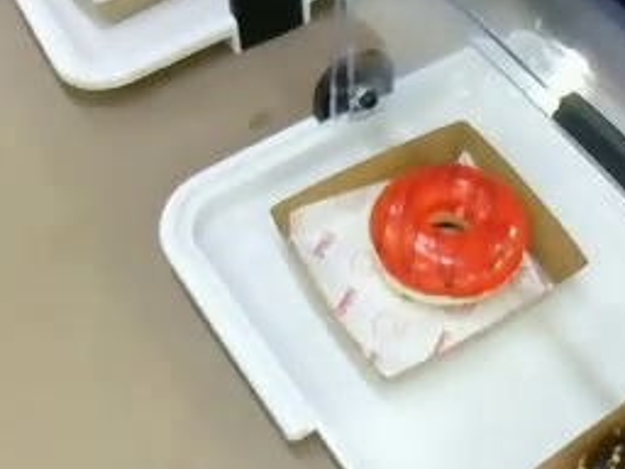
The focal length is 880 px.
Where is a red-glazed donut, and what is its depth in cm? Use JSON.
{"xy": [450, 228], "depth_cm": 51.3}
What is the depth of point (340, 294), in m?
0.512
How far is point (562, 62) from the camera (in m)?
0.380
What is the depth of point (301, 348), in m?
0.493
